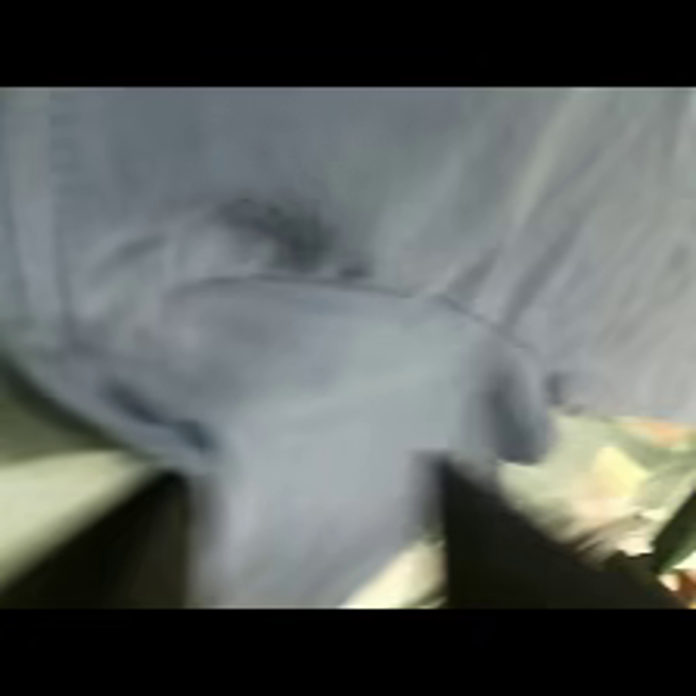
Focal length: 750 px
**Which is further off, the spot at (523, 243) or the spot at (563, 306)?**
spot at (563, 306)

